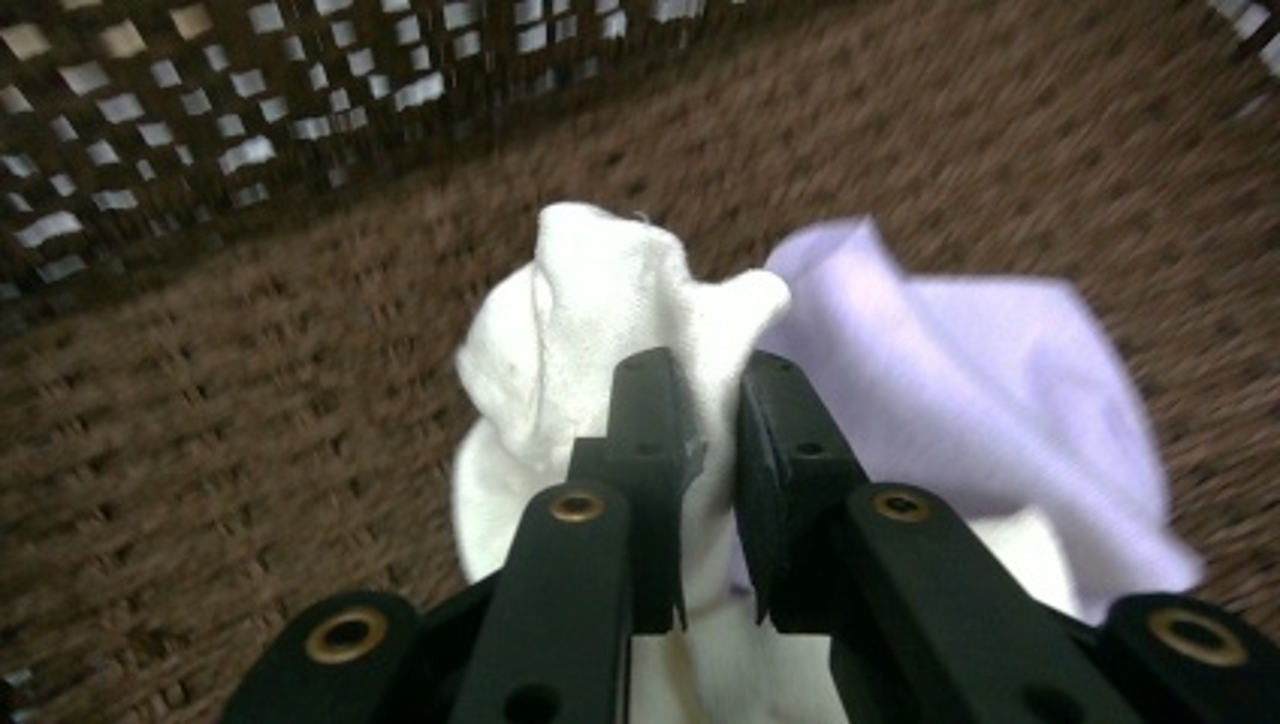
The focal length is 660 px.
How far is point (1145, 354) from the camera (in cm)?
17.4
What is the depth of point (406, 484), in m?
0.163
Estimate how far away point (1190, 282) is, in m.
0.180
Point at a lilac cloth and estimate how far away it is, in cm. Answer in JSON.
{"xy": [961, 366], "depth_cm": 10.3}
